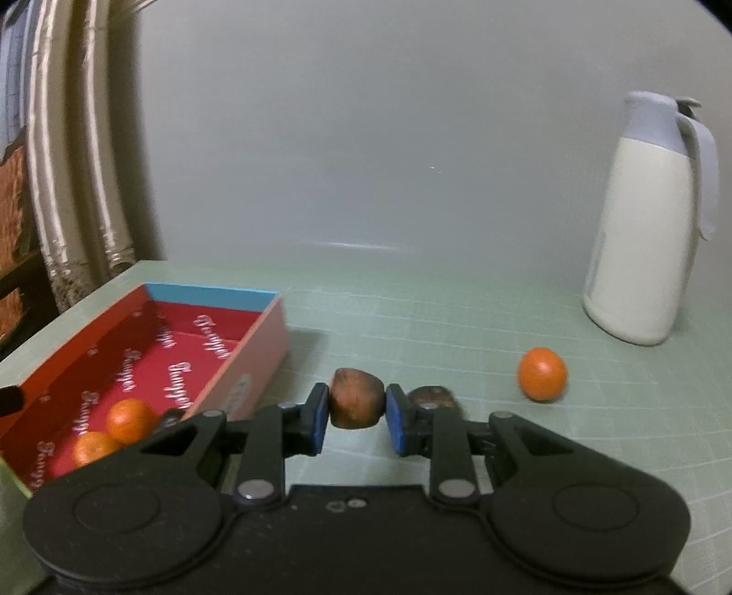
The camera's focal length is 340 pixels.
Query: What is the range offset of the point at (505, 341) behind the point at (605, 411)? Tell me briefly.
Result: The gap is 4 in.
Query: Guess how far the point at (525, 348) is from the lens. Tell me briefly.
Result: Somewhere near 11 in.
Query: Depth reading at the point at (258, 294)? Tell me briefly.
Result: It's roughly 11 in from the lens.
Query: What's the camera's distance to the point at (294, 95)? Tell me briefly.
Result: Close to 15 in.
